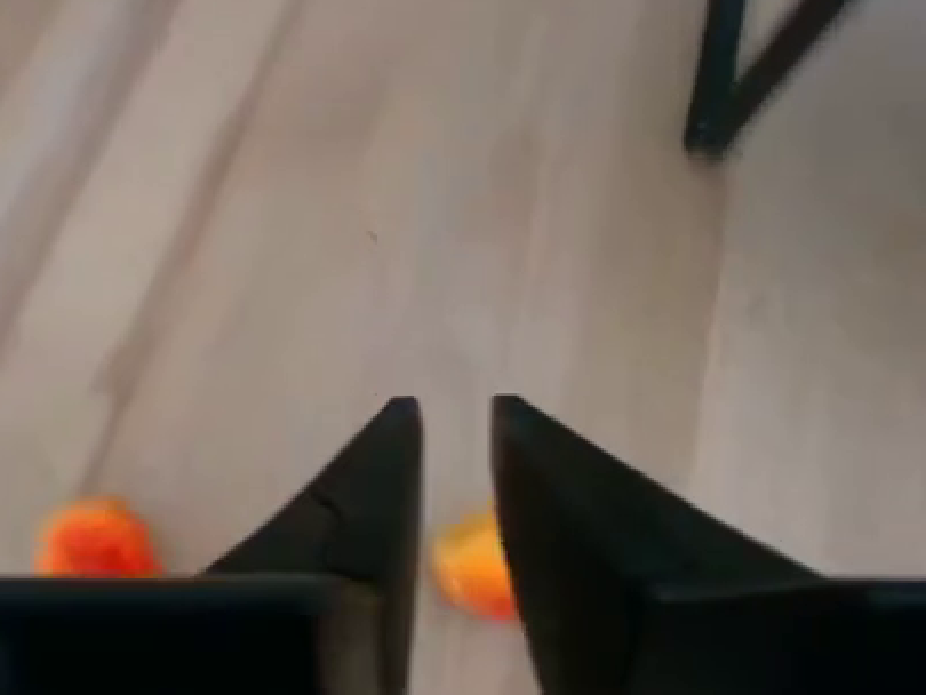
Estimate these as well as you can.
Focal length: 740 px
To slide the orange toy fruit at pixel (94, 545) away from the centre of the photo, which side of it should you push on, left or right?
Answer:
Right
If this photo were flipped left to right, which half would the orange toy fruit at pixel (94, 545) appear in, right or left?
Answer:
Right
